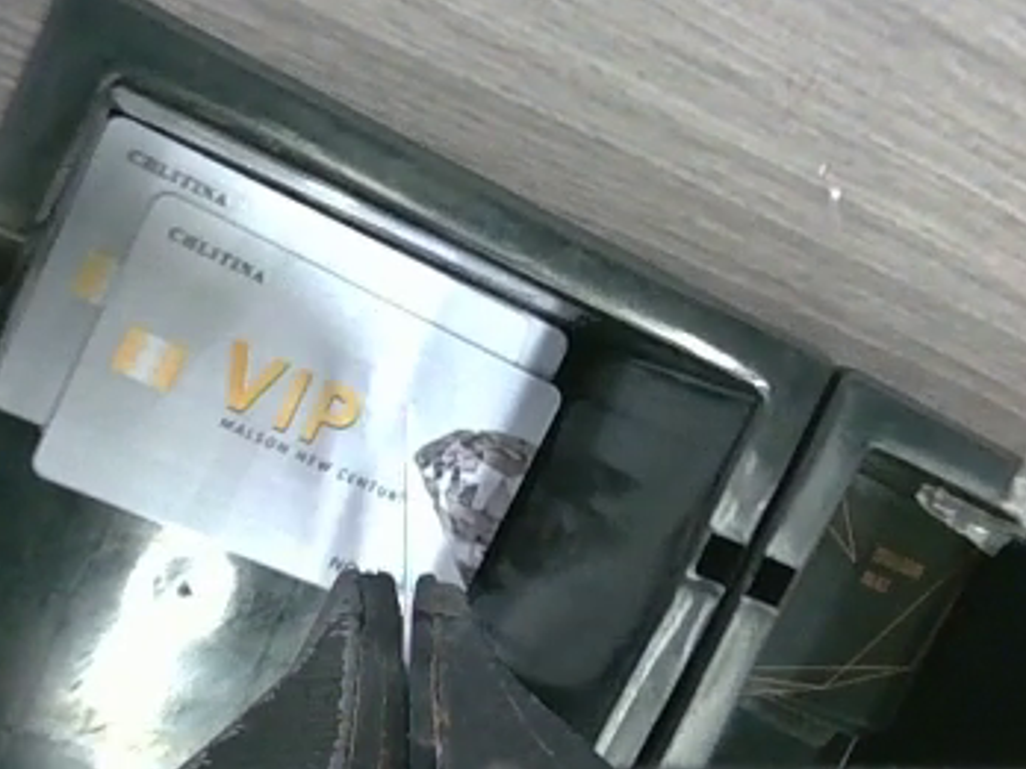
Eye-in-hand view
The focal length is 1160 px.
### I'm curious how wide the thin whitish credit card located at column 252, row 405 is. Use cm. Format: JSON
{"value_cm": 5.4}

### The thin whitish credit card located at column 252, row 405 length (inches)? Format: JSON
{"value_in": 3.3}

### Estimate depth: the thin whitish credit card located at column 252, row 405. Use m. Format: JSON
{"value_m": 0.210}

